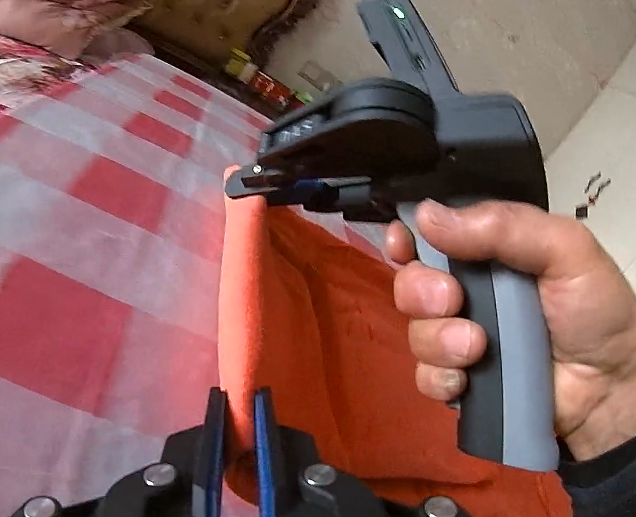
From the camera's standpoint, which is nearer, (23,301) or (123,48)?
(23,301)

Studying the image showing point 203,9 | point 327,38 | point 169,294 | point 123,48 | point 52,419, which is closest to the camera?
point 52,419

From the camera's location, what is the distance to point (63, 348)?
11.2cm

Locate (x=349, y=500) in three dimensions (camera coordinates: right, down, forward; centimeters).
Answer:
(0.9, 5.0, 7.1)

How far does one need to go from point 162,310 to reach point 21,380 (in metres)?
0.072

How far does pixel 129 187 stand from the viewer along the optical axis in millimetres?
204

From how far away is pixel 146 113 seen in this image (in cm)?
29.4

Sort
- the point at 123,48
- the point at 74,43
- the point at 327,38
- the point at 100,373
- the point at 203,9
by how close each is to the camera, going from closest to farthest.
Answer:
the point at 100,373, the point at 74,43, the point at 123,48, the point at 203,9, the point at 327,38

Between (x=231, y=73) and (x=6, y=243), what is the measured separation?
4.461 feet

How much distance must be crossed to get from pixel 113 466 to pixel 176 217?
149mm

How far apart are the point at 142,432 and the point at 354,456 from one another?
0.099 metres

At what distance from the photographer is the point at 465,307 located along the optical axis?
14.3 centimetres

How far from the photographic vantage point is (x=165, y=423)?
0.120m

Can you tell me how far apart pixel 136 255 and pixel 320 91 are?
154.1 centimetres

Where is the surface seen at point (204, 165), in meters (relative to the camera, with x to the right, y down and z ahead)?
(-0.084, -0.073, 0.284)

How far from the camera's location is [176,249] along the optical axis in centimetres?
19.4

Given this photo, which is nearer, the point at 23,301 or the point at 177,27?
the point at 23,301

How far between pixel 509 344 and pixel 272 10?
1521 mm

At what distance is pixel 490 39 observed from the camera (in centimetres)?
144.2

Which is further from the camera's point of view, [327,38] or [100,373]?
[327,38]

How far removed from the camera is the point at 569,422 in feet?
0.389

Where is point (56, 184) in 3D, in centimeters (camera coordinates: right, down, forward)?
(-13.0, -4.2, 16.5)

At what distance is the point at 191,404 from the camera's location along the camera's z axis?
0.134 meters
